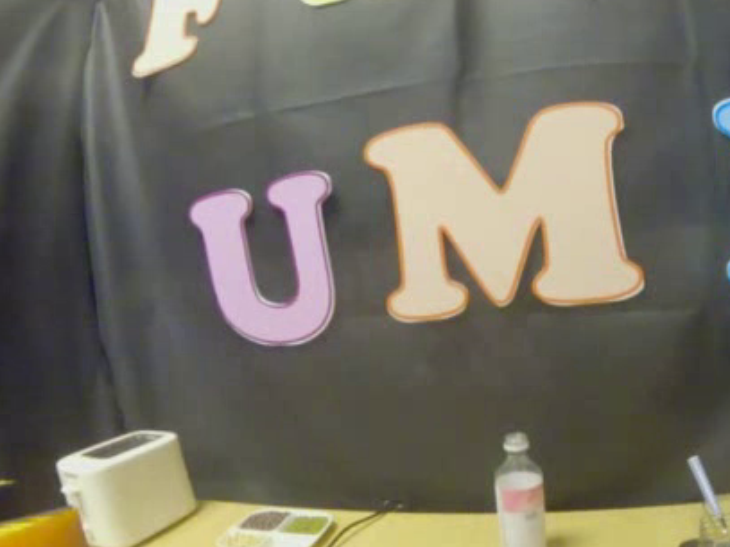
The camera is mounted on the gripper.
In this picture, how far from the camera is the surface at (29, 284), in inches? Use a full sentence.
Relative to the camera, the surface at (29, 284) sits at a depth of 37.5 in.
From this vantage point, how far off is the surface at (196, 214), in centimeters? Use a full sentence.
Measured from the camera, the surface at (196, 214) is 97.1 cm away.
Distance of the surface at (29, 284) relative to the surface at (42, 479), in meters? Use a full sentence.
The distance of the surface at (42, 479) from the surface at (29, 284) is about 0.396 m.
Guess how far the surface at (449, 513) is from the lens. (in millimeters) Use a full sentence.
In this image, the depth of the surface at (449, 513) is roughly 794 mm.
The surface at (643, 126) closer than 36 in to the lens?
yes
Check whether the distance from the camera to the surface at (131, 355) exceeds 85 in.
no
